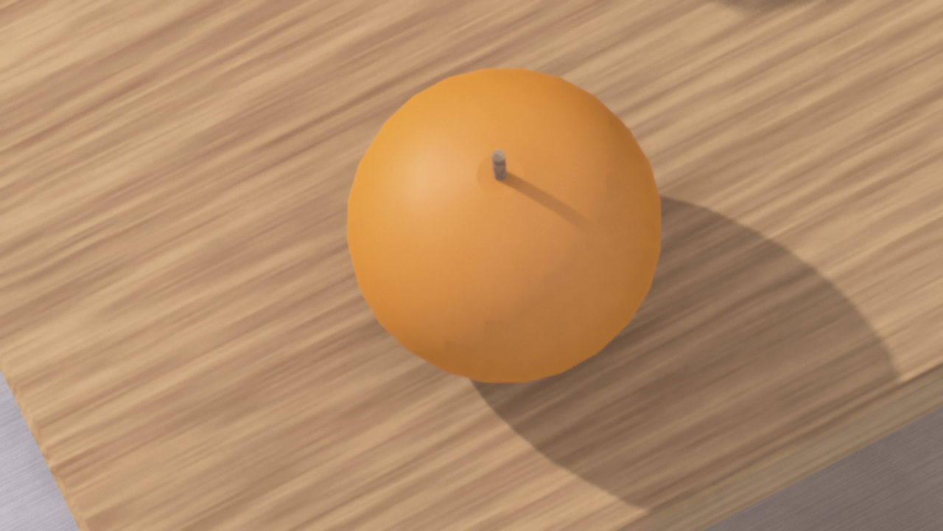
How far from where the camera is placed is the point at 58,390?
68.9 centimetres

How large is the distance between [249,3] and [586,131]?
0.100 meters

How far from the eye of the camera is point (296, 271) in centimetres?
69.5

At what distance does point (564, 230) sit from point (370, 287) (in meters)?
0.042

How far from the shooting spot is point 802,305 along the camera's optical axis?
68.9 centimetres

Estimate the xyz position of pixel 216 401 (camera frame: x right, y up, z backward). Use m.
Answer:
(-0.051, -0.027, -0.687)

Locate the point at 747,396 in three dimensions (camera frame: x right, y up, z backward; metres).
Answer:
(0.055, -0.026, -0.683)

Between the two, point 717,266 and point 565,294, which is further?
point 717,266

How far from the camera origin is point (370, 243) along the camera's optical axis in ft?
2.134

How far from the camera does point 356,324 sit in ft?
2.266

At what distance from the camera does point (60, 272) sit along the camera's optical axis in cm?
69.7

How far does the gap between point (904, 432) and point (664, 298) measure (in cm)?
75.8

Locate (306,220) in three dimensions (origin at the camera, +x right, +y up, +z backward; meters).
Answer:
(-0.034, 0.009, -0.698)

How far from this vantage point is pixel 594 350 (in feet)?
2.163

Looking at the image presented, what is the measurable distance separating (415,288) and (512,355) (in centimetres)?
2.3

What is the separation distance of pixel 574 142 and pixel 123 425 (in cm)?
11.3

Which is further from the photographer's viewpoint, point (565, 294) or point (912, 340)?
point (912, 340)

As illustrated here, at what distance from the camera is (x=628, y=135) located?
0.659 metres

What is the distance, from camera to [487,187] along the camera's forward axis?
639 mm

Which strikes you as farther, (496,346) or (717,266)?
(717,266)

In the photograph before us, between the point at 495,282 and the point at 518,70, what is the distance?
0.047 m
